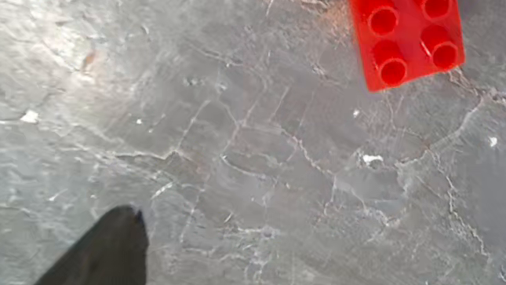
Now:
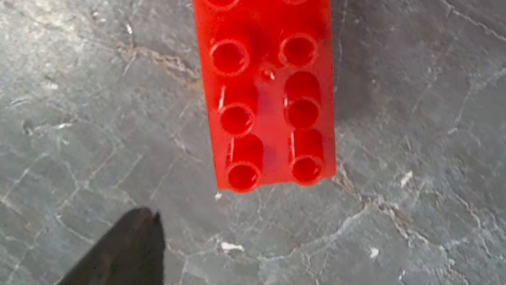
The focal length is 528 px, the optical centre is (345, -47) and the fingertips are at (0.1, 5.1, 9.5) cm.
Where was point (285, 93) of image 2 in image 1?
out of view
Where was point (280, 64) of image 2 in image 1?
out of view
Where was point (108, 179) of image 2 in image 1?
[262, 114]
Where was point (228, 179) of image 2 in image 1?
[382, 77]
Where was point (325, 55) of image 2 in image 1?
out of view
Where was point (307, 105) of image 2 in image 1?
out of view
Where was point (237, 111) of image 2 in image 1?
[383, 13]
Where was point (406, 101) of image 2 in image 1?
out of view
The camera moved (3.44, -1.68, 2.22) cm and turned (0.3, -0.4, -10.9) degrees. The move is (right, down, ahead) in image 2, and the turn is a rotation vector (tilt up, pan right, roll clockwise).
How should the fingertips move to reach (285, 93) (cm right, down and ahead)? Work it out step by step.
Same point in image 1: out of view, so can't triangulate
Depth ~ 13.2 cm
Right of the camera ~ -1.5 cm
Down from the camera ~ 3.3 cm
From the fingertips = (right, down, depth) - fingertips = (-1.5, 3.3, 13.2) - (0.1, 5.1, 9.5) = (-1.6, -1.8, 3.7) cm
Between the fingers? no
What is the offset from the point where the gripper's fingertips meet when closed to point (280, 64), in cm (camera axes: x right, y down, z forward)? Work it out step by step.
Same point in image 1: out of view, so can't triangulate
Depth ~ 13.0 cm
Right of the camera = (x - centre x) * depth / focal length = (280 - 345) * 13.0 / 528 = -1.6 cm
Down from the camera = (y - centre y) * depth / focal length = (64 - (-47)) * 13.0 / 528 = 2.7 cm
From the fingertips = (right, down, depth) - fingertips = (-1.6, 2.7, 13.0) - (0.1, 5.1, 9.5) = (-1.7, -2.4, 3.5) cm
Between the fingers? no
